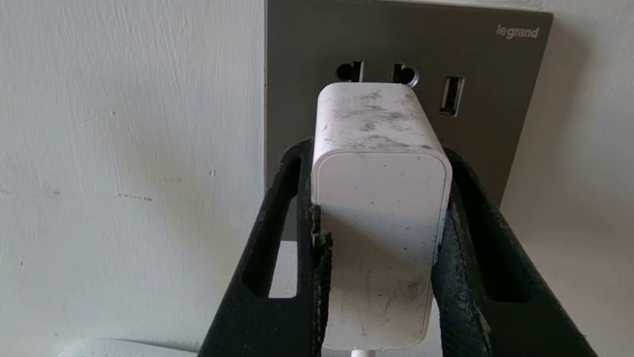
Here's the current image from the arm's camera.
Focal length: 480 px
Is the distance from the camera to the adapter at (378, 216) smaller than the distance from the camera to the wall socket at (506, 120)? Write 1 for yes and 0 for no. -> 1
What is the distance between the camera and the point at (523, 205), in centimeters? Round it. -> 18
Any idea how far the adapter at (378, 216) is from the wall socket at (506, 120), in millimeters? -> 83
